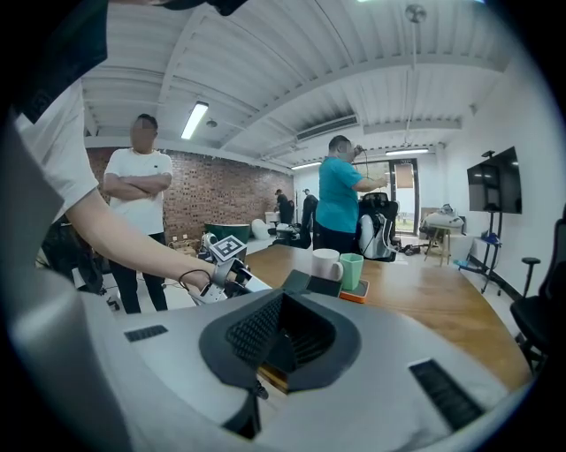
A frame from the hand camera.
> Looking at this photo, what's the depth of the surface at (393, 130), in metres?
2.063 metres
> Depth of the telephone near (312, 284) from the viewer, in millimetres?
267 millimetres
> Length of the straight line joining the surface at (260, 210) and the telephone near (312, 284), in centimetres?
428.5 centimetres
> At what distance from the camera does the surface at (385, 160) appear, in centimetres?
346.7 centimetres
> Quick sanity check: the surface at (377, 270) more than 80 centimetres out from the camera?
nope
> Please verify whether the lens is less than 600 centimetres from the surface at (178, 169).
yep
